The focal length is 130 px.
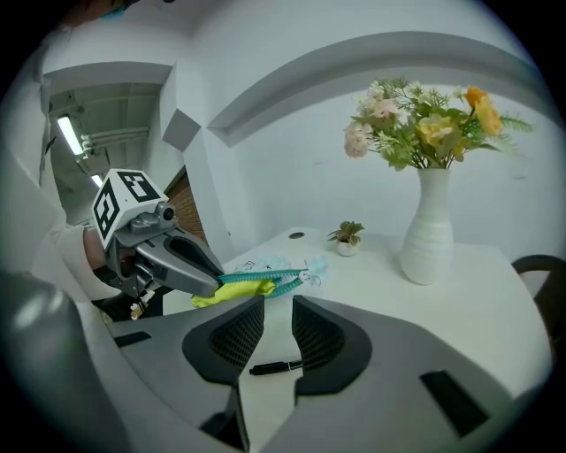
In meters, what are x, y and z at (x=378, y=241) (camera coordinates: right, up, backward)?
(0.296, -0.032, -0.353)

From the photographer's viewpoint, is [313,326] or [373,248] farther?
[373,248]

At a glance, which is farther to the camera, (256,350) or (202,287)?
(256,350)

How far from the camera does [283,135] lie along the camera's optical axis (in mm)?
588

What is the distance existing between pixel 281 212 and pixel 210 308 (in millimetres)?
719

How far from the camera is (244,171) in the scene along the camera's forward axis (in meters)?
0.803

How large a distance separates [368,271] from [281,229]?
0.602 metres

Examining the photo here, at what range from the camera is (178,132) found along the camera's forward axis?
0.635 meters

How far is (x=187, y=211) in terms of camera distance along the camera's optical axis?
4.908 feet

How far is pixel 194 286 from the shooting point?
0.118m

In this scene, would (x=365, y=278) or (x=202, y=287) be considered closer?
(x=202, y=287)

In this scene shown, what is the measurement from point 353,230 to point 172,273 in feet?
1.158

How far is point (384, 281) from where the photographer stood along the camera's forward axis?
0.706ft

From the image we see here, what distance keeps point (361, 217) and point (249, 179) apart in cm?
67.1

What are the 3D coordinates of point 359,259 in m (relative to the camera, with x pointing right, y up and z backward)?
(0.198, -0.073, -0.303)

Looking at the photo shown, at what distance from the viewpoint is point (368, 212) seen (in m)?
0.526

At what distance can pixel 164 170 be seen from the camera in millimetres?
1269

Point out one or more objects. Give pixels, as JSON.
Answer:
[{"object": "black pen", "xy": [276, 364]}, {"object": "pouch", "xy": [264, 264]}]
